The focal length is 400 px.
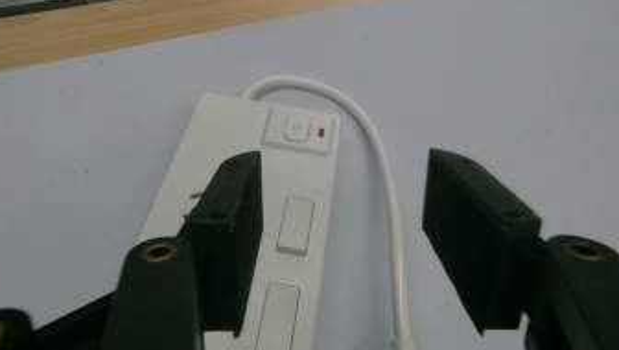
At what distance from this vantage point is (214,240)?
0.076 meters

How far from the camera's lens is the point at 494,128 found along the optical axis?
0.278 meters

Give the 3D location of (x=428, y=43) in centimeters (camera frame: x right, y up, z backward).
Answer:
(9.7, 10.8, -32.3)

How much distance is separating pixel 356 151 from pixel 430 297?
0.095 m

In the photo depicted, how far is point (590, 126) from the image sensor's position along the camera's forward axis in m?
0.288

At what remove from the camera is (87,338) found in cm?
6.8

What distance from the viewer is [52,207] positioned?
0.212 m

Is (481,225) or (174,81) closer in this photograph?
(481,225)

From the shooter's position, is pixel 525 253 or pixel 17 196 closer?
pixel 525 253

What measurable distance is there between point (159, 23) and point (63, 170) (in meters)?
0.171

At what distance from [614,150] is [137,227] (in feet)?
1.022

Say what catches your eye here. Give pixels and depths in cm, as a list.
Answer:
- strip [299,214]: 19.5 cm

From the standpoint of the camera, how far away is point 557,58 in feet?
1.080

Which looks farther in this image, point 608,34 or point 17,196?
point 608,34

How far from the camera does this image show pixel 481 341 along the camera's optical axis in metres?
0.196

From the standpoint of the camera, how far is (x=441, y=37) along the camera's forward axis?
0.329m

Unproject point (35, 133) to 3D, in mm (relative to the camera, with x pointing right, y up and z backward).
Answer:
(-166, 25, -237)

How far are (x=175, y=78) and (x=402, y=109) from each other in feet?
0.522
